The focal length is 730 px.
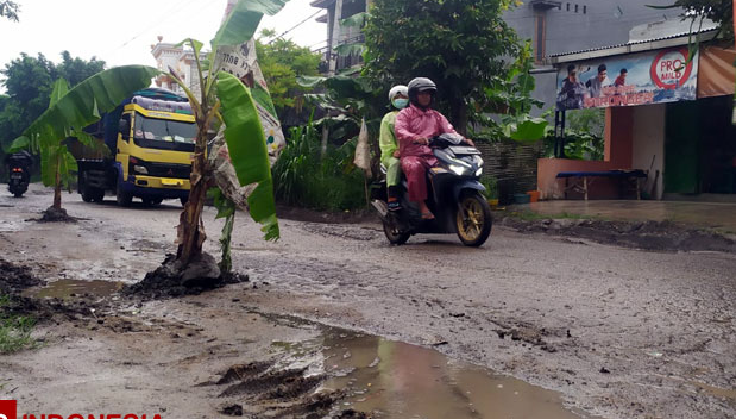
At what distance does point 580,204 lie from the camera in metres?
15.2

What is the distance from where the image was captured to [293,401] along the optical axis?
3.23m

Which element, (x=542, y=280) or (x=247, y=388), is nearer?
(x=247, y=388)

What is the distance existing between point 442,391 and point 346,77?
12.5 metres

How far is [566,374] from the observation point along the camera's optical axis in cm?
355

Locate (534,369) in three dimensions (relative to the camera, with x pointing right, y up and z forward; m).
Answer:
(0.83, -0.80, 3.64)

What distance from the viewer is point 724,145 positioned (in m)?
17.5

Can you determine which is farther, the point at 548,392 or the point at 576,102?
the point at 576,102

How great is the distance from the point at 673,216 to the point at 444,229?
200 inches

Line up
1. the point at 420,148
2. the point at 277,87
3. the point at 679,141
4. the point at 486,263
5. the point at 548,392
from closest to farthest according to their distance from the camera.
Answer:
the point at 548,392 < the point at 486,263 < the point at 420,148 < the point at 679,141 < the point at 277,87

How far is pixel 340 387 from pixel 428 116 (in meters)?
5.98

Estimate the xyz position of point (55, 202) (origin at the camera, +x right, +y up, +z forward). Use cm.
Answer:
(-589, 12, 1349)

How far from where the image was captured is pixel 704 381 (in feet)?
11.3

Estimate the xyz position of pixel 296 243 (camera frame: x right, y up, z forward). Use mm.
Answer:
(-934, -443, 9467)

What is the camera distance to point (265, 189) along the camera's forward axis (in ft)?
18.4

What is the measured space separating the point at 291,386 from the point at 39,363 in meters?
1.48

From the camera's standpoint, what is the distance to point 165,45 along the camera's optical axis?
5235cm

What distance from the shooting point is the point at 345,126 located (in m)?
16.0

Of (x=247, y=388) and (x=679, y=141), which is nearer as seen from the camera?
(x=247, y=388)

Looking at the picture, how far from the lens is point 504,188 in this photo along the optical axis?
50.5ft

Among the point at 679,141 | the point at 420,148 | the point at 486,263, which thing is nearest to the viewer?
the point at 486,263

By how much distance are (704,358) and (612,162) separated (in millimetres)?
15090

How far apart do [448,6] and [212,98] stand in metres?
8.44
